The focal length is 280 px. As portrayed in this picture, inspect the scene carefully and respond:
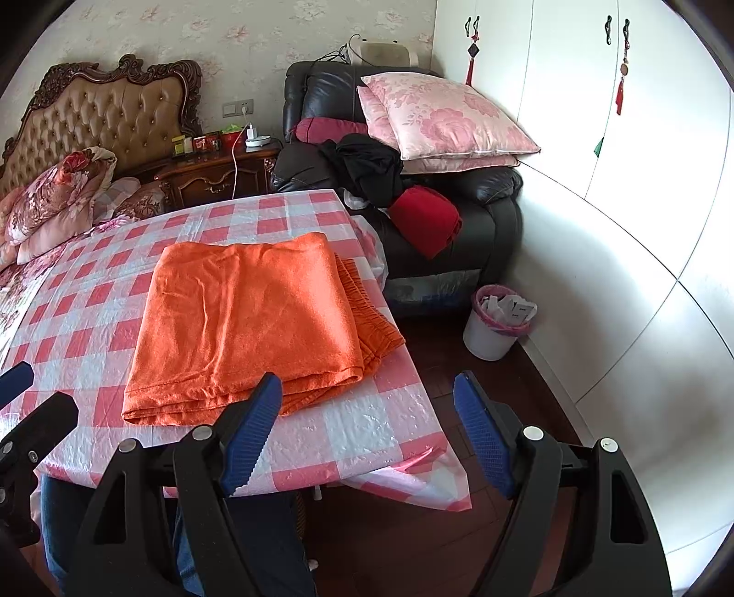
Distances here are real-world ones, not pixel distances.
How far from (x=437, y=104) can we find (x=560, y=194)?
499 mm

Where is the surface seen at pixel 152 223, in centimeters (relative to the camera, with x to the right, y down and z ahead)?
(-49.2, -18.4, 48.3)

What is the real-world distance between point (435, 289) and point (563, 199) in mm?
560

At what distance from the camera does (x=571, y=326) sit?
785 mm

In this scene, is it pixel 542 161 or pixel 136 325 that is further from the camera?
pixel 542 161

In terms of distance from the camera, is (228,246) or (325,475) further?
(228,246)

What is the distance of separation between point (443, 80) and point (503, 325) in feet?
3.076

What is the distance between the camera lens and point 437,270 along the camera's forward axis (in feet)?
2.963

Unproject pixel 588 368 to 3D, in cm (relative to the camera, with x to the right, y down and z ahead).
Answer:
(73.1, 21.3, 71.7)

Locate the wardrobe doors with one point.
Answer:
(642, 230)

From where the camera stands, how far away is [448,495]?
261 millimetres

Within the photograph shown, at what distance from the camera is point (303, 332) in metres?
0.270

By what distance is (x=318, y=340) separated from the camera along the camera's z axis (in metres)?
0.263

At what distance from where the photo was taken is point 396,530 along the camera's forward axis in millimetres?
601

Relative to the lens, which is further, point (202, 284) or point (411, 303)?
point (411, 303)

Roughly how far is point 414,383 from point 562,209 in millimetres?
849

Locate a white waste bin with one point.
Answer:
(491, 331)

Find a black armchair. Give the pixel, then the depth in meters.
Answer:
(486, 216), 0.871 meters

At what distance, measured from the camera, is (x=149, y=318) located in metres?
0.264

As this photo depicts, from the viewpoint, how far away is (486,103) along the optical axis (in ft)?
2.491
